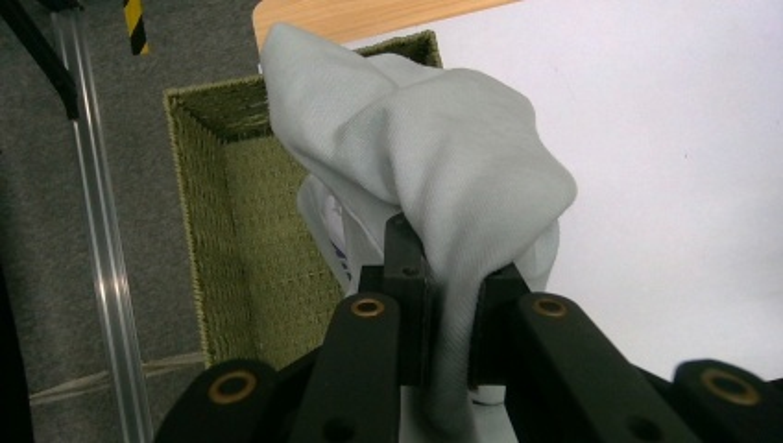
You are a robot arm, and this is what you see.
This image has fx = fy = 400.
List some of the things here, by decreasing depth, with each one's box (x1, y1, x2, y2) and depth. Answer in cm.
- metal rail: [52, 9, 153, 443]; 112.1 cm
- green woven basket: [164, 31, 441, 367]; 45.3 cm

